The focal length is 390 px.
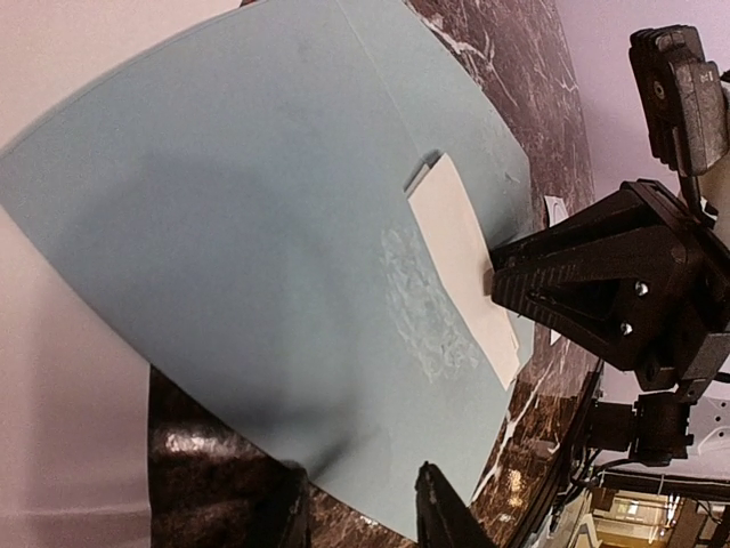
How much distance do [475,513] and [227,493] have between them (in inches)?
6.43

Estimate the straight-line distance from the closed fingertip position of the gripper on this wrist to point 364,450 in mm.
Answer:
21

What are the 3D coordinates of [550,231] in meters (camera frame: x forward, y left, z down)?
(0.158, -0.086, -0.020)

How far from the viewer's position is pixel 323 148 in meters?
0.102

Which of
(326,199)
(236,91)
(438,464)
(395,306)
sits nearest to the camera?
(236,91)

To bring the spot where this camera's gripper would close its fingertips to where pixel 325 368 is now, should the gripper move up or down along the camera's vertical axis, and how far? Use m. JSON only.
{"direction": "up", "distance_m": 0.029}

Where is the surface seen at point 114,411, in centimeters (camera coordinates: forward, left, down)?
(6.1, 4.5, 2.6)

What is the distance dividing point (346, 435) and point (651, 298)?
0.419ft

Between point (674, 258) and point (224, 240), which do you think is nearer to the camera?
point (224, 240)

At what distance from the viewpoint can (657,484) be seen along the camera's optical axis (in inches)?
19.97

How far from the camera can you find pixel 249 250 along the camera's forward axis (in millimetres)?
85

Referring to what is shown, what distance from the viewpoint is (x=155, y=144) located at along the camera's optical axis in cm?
6.8

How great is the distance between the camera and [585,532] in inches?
22.96

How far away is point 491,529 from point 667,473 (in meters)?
0.616

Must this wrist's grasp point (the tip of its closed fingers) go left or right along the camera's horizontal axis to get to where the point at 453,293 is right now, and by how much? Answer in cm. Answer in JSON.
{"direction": "right", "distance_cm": 3.7}

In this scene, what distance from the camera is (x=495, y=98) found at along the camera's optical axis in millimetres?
198

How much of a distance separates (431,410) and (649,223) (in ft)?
0.414

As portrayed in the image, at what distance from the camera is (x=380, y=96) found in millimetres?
120

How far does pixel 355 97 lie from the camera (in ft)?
0.365

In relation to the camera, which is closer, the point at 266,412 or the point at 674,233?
the point at 266,412

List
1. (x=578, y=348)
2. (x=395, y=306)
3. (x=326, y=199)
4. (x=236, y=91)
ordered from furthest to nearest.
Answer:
(x=578, y=348) > (x=395, y=306) > (x=326, y=199) > (x=236, y=91)

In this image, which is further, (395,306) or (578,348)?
(578,348)

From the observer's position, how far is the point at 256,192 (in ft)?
0.283

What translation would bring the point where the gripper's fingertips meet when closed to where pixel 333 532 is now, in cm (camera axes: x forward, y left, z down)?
(1.1, 0.9, 2.6)

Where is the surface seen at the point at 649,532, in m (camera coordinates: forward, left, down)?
(2.971, -3.447, 3.003)

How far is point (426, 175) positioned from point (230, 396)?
0.331 feet

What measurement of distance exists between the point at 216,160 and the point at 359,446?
9.0 cm
